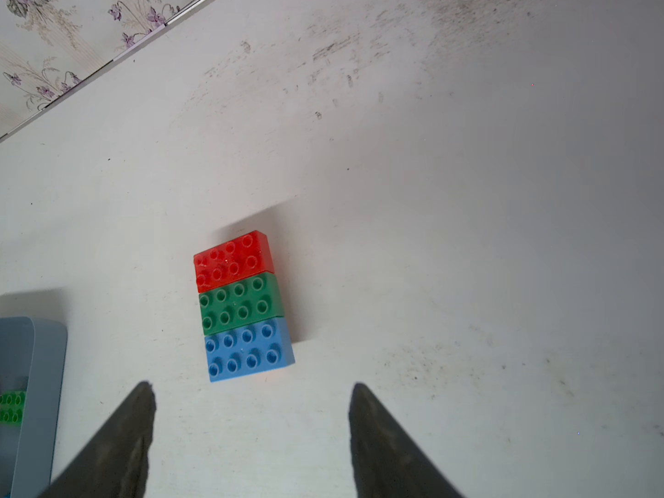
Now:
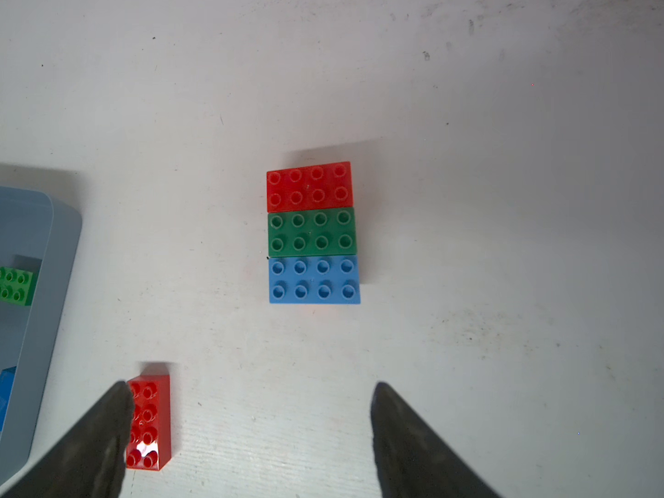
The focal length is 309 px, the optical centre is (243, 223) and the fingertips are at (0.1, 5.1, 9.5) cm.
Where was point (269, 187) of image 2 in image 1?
[196, 269]
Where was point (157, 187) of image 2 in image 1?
[122, 287]
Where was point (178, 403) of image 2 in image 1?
out of view
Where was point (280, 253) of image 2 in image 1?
[212, 330]
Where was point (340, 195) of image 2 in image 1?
[251, 263]
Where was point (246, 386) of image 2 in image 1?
[217, 473]
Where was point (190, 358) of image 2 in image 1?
[166, 451]
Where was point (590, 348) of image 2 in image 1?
[538, 364]
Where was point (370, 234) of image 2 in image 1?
[300, 289]
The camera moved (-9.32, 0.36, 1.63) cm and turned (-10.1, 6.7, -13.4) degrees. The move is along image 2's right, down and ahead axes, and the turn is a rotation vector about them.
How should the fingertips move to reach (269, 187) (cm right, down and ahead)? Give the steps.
Same point in image 1: (196, 269)
Lens distortion: small
Without the rotation = (196, 269) rotated by (10.1, -6.7, 13.4) degrees = (156, 198)
Parallax in x = 156 - 269 = -113 px
Pixels from centre = 156 - 243 = -87 px
Depth = (focal length · move right - pixels from centre · move ahead) / parallax = (309 · (-9.32) - (-87) · 1.63) / (-113) = (-2879.88 - (-141.81)) / (-113) = -2738.07 / (-113) = 24.2 cm
Right of the camera = (x - centre x) · depth / focal length = (269 - 243) · 24.2 / 309 = 2.0 cm
Down from the camera = (y - centre y) · depth / focal length = (187 - 223) · 24.2 / 309 = -2.8 cm
Offset = (right, down, depth) - fingertips = (2.0, -2.8, 24.2) - (0.1, 5.1, 9.5) = (1.9, -7.9, 14.7) cm
Would closing now pinch that exact spot? no
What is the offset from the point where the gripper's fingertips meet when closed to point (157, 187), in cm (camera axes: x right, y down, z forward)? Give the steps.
Same point in image 1: (122, 287)
Lens distortion: small
Without the rotation = (122, 287) rotated by (10.1, -6.7, 13.4) degrees = (74, 199)
Parallax in x = 74 - 157 = -83 px
Pixels from centre = 74 - 243 = -169 px
Depth = (focal length · move right - pixels from centre · move ahead) / parallax = (309 · (-9.32) - (-169) · 1.63) / (-83) = (-2879.88 - (-275.47)) / (-83) = -2604.41 / (-83) = 31.4 cm
Right of the camera ≈ -8.7 cm
Down from the camera ≈ -3.4 cm
Offset = (right, down, depth) - fingertips = (-8.7, -3.4, 31.4) - (0.1, 5.1, 9.5) = (-8.8, -8.5, 21.9) cm
Would closing now pinch that exact spot? no
